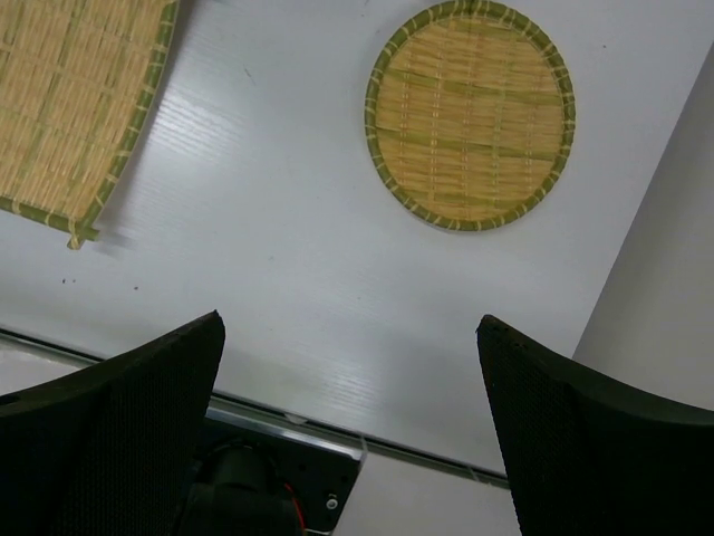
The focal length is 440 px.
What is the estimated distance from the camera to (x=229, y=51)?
0.324 m

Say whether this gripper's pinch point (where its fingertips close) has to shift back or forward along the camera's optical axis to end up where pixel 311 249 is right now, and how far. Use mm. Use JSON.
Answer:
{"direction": "forward", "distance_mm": 210}

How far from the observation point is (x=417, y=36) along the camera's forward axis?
33.0 cm

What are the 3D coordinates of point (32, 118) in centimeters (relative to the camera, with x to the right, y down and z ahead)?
(-23.5, -10.2, 30.4)

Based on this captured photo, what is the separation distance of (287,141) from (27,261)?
0.701 ft

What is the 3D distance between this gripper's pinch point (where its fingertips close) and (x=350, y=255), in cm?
21.8

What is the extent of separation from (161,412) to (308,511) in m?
0.337

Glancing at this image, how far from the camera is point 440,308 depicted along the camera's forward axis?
0.388m

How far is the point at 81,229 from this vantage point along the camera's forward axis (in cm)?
30.0

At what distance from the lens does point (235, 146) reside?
33.5 centimetres

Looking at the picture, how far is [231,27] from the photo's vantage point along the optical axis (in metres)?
0.322

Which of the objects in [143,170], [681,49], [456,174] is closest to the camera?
[143,170]

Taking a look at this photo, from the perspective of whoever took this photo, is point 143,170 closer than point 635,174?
Yes

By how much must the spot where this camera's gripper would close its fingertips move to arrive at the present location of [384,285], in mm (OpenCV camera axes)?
(21, -2, 226)

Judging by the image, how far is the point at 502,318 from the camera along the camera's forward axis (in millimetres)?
400

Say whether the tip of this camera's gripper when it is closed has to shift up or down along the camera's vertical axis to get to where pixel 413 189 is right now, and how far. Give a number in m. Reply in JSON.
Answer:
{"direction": "up", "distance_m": 0.079}

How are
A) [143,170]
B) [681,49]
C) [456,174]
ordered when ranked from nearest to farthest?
[143,170], [456,174], [681,49]

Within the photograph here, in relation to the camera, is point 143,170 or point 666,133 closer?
point 143,170

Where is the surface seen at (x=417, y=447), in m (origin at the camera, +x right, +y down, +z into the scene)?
(0.047, 0.170, 0.407)

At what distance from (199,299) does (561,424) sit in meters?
0.317

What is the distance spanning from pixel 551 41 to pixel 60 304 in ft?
1.433

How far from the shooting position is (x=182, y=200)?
1.099ft

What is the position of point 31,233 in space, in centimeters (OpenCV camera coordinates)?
(-24.8, -2.3, 32.0)

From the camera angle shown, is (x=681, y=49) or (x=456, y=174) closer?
(x=456, y=174)

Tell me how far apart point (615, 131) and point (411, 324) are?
25.3cm

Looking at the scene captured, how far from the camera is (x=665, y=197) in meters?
0.411

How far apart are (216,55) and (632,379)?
437mm
